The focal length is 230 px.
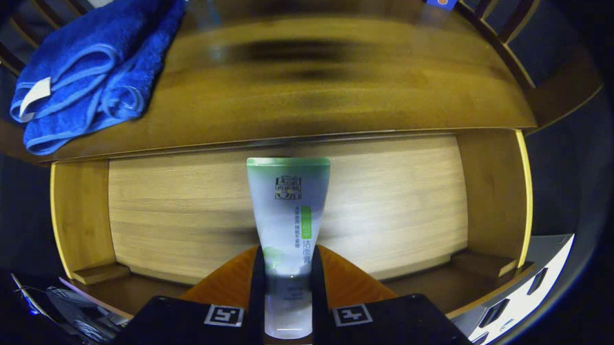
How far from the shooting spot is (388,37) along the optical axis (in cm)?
14.0

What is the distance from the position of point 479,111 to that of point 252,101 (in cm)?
16.7

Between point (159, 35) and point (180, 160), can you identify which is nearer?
point (159, 35)

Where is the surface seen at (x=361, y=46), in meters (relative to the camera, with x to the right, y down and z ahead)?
(0.042, -0.104, 0.137)

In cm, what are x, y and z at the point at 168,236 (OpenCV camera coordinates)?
(-16.5, 9.3, 22.7)

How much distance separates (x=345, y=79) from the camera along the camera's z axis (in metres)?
0.13

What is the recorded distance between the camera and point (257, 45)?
0.448 ft

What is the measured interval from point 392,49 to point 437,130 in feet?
0.26

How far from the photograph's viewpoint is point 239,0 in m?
0.15

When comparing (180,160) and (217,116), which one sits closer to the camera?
(217,116)

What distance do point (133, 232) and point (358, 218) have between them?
286 millimetres

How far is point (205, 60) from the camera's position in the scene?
13.5 cm

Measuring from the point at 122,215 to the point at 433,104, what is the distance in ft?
1.22

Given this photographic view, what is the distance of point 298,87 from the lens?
131 mm

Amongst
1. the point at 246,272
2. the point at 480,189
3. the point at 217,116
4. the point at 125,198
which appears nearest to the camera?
the point at 246,272

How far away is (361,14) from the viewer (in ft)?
0.47

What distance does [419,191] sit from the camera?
0.24m

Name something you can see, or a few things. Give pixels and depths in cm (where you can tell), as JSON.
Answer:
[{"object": "tube", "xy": [288, 226]}, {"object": "open drawer", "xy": [410, 206], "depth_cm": 23.4}, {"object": "folded blue towel", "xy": [96, 65]}, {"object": "table", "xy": [341, 89], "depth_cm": 13.1}]
